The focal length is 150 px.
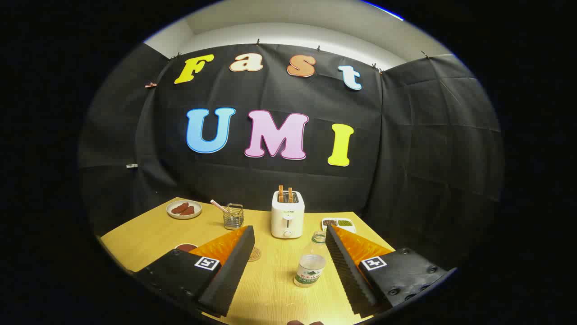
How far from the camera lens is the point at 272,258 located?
382 millimetres

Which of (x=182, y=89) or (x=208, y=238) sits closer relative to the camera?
(x=208, y=238)

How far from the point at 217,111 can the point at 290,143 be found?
1.621 ft

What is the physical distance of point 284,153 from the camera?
82.2 cm

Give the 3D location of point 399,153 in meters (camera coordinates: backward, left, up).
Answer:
(-0.797, -0.721, 0.115)

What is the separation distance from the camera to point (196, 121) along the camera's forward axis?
725mm

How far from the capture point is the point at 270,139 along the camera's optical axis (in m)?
0.80

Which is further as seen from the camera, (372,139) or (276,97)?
(372,139)

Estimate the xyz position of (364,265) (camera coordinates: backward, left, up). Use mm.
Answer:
(-61, -43, -65)

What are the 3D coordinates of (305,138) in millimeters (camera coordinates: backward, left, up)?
(-833, -77, 197)

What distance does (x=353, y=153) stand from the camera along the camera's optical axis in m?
0.89

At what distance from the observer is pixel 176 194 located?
0.78 m

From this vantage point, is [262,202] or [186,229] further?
[262,202]

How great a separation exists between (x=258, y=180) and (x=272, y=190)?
0.326 feet

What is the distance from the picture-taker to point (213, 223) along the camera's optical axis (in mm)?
542

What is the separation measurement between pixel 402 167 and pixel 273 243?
911 millimetres

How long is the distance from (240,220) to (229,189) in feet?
1.03

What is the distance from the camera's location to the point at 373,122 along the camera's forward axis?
888 mm

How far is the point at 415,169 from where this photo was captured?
693 millimetres

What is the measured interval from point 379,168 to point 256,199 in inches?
33.83

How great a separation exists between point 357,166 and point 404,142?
39.6 cm
